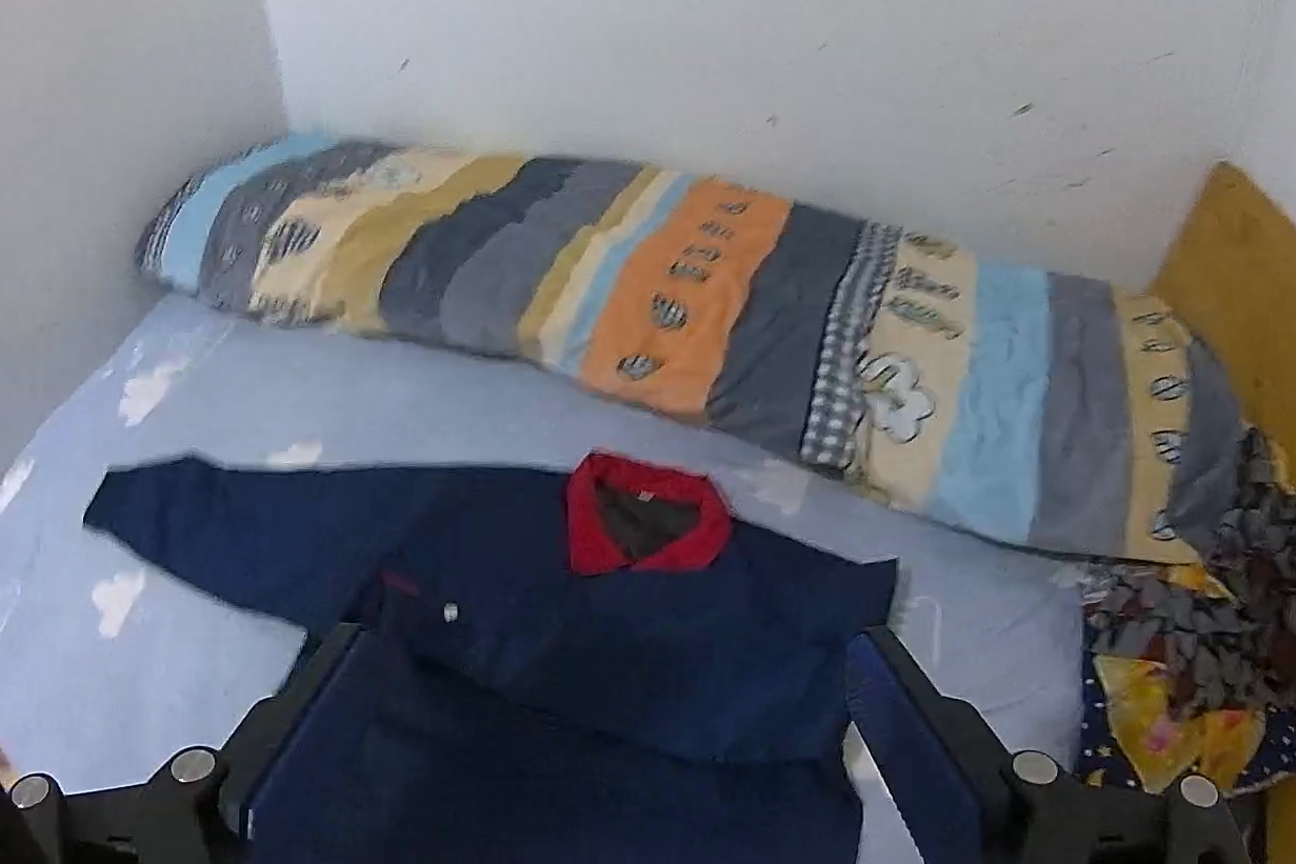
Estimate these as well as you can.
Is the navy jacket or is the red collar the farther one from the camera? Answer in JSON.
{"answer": "red collar"}

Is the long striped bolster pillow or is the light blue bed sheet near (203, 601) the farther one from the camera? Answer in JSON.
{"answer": "long striped bolster pillow"}

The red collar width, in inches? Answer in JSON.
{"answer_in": 6.9}

